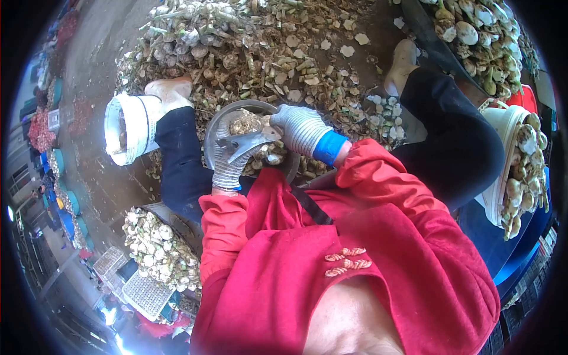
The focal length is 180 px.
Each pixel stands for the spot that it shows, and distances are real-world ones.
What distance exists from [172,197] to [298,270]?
0.389 meters

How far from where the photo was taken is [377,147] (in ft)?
0.894

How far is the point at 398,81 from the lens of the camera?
384 mm

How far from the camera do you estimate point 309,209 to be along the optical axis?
31.5cm

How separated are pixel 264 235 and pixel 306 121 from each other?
0.212m

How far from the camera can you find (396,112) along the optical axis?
1.729 ft

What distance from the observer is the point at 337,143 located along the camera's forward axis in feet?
0.990

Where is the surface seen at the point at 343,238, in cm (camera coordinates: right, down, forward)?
(7.9, 8.5, 22.9)

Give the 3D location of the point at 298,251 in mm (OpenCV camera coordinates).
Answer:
(16, 97, 219)

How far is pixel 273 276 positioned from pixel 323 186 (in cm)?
31.0

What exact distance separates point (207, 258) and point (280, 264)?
0.572 ft

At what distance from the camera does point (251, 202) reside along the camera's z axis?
424mm

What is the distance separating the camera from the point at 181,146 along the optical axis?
468 mm

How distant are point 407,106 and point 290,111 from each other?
1.066ft

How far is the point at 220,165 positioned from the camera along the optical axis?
317mm

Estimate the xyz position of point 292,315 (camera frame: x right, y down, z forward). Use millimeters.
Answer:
(7, 139, 142)

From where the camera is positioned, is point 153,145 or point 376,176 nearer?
point 376,176

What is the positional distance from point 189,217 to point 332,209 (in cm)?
36.3

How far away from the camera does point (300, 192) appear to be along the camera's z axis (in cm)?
34.9
